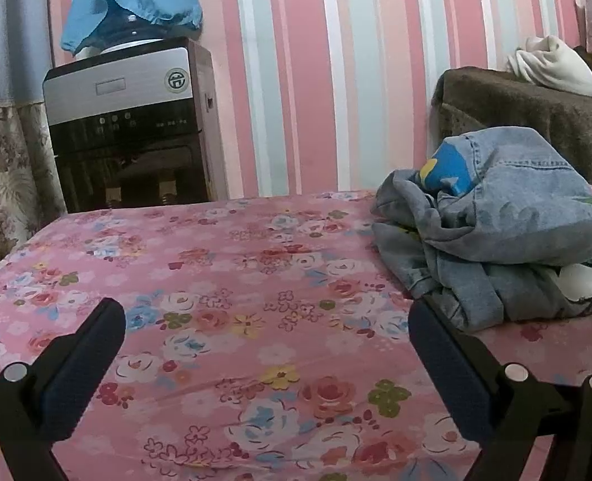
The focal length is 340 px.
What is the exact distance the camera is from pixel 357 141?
38.25 inches

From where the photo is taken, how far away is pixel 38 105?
2.397 ft

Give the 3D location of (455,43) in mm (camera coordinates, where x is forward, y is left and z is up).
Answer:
(844, -504, 578)

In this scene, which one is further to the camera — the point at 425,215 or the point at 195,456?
the point at 425,215

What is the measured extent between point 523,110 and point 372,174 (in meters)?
0.523

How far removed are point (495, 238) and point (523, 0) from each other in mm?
1174

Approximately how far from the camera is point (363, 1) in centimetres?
78.6

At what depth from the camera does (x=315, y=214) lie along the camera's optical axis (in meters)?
0.472

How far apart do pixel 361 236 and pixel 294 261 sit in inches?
3.58

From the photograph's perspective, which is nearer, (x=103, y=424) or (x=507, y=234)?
(x=103, y=424)

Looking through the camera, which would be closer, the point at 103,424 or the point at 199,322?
the point at 103,424

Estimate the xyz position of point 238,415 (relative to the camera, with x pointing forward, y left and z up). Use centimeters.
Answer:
(18.9, 3.2, -10.8)

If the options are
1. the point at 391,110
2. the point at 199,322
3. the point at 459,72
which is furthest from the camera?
the point at 391,110

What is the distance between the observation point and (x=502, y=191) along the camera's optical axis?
0.270m

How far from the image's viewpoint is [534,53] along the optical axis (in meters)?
0.641

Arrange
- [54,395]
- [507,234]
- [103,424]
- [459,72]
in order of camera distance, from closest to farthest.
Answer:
1. [54,395]
2. [103,424]
3. [507,234]
4. [459,72]

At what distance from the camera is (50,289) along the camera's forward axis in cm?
31.3

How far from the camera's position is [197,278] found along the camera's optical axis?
1.111ft

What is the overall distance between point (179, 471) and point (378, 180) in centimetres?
98.2

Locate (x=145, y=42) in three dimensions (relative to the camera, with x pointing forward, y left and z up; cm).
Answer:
(60.6, 32.2, 42.4)

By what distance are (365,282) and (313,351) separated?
0.326ft

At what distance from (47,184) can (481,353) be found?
103.5 cm

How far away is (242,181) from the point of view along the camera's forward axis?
1010 mm
